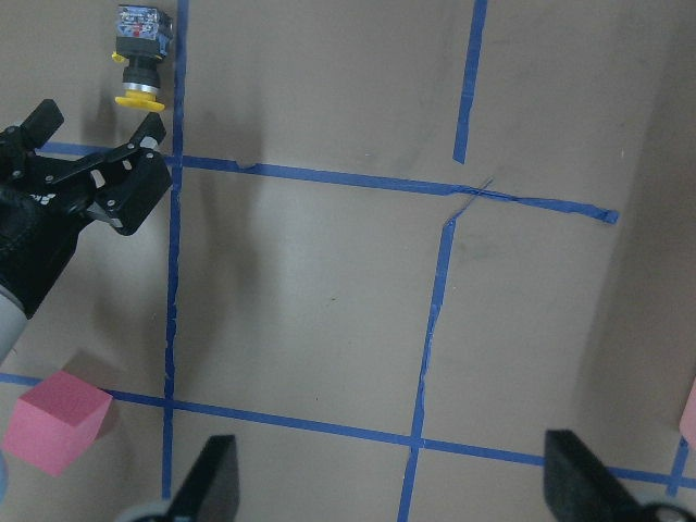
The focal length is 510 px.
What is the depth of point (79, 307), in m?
0.488
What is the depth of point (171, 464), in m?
0.514
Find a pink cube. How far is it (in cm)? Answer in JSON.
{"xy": [59, 415], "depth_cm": 44.9}
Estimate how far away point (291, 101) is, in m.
0.426
